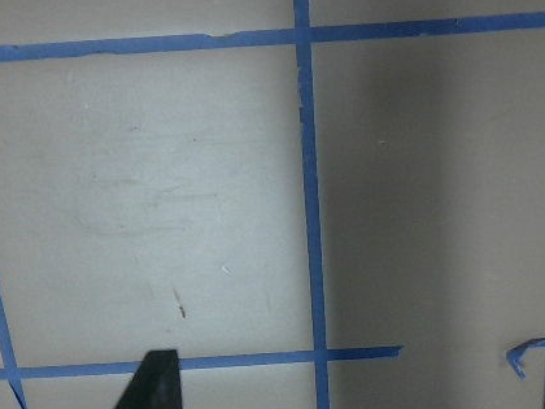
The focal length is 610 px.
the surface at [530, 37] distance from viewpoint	393 mm
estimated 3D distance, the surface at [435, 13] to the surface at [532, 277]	207 mm
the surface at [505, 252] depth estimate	438 mm
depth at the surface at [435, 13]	393 mm
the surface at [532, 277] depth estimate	443 mm
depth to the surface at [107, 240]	453 mm
